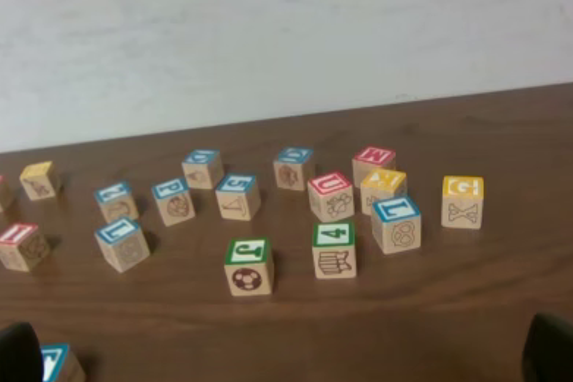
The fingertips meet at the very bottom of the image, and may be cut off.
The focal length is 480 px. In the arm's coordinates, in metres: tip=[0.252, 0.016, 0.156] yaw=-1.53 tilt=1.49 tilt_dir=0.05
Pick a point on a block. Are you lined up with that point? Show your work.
Block: pixel (462, 188)
Going straight down, the gripper lands: below the picture
Offset right in the picture ~ 0.128 m
Offset up in the picture ~ 0.261 m
Picture right, in the arm's axes = (cos(yaw), sin(yaw)) = (cos(-1.53), sin(-1.53)) = (0.041, -0.999)
Picture up, in the arm's axes = (-sin(yaw), cos(yaw)) = (0.999, 0.041)
Move = offset right * picture right + offset up * picture up = 0.128 * (0.041, -0.999) + 0.261 * (0.999, 0.041) = (0.266, -0.117) m
Goal = tip + move = (0.252, 0.016) + (0.266, -0.117) = (0.518, -0.101) m
Length of the move = sqrt(0.266**2 + (-0.117)**2) = 0.291 m
Lined up (within 0.02 m)? 0.291 >= 0.02, so no
